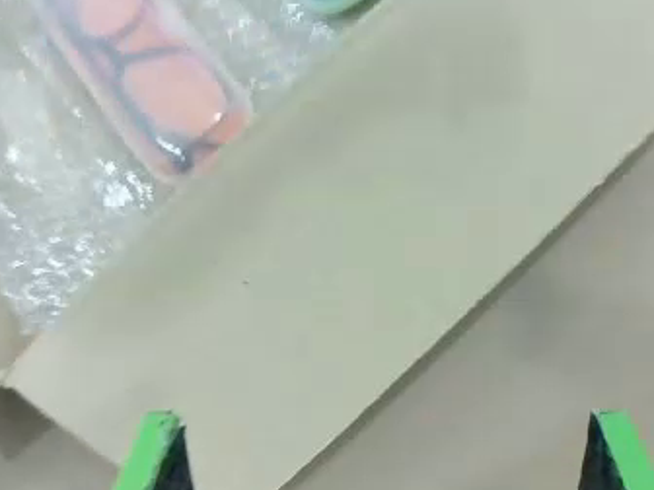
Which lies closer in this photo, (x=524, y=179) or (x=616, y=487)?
(x=616, y=487)

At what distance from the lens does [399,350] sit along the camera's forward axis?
311mm

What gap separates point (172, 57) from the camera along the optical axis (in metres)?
0.357

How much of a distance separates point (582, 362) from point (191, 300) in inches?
7.74

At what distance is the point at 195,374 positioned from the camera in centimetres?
29.2

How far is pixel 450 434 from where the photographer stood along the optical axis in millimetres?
344

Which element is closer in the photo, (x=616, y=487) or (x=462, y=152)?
(x=616, y=487)

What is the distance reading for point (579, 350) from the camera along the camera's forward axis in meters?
0.339

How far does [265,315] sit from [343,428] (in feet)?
0.225

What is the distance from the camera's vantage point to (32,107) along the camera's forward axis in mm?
373

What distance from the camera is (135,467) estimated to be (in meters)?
0.120

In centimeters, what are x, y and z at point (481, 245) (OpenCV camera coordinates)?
(6.8, 0.0, 30.4)

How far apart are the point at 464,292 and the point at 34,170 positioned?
9.54 inches

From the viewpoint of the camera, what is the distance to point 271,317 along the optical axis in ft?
0.958

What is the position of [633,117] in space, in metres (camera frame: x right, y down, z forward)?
(0.142, -0.061, 0.304)

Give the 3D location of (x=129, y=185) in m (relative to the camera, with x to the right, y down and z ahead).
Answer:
(-0.105, -0.031, 0.362)

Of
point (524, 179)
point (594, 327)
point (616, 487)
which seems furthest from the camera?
point (594, 327)

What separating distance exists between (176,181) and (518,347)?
19.3 centimetres

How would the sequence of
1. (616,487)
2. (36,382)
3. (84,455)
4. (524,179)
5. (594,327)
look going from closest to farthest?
1. (616,487)
2. (36,382)
3. (524,179)
4. (594,327)
5. (84,455)

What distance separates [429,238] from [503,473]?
0.443 ft

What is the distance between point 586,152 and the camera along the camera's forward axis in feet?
0.994

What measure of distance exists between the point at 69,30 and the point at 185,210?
0.528ft

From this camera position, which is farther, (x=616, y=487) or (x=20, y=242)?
(x=20, y=242)
